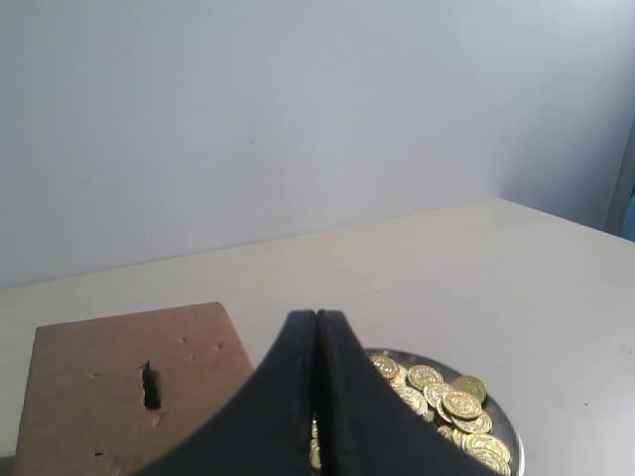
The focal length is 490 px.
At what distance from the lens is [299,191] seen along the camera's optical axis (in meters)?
0.81

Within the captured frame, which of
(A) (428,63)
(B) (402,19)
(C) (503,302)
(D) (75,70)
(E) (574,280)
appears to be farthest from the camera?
(A) (428,63)

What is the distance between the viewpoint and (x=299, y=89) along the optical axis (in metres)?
0.74

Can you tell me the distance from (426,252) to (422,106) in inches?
10.58

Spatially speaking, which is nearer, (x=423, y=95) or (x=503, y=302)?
(x=503, y=302)

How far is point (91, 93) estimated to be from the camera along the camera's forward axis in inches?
23.38

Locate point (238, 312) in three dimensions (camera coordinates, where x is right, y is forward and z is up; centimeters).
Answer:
(-9.3, 59.3, -11.8)

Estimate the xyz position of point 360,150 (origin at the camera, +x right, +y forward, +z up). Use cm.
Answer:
(7.8, 84.5, 11.4)

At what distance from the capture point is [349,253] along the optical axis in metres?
0.78

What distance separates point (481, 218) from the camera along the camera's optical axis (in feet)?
3.25

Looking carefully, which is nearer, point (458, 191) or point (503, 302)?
point (503, 302)

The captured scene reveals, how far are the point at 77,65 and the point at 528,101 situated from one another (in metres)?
0.86

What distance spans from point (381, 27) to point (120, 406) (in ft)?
2.22

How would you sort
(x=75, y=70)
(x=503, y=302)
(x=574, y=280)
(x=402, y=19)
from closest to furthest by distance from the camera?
(x=75, y=70) → (x=503, y=302) → (x=574, y=280) → (x=402, y=19)

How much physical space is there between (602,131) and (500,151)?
38.7 centimetres

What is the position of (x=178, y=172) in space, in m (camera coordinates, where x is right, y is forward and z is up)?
(-0.193, 0.687, 0.062)

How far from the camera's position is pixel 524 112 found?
1.04 meters

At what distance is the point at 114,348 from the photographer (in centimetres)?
33.5

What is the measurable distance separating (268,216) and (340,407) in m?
0.72

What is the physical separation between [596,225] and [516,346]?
102.8 centimetres

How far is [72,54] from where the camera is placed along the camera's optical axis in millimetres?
567

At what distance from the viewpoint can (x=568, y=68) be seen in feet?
3.49

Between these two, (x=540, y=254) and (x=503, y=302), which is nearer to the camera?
(x=503, y=302)
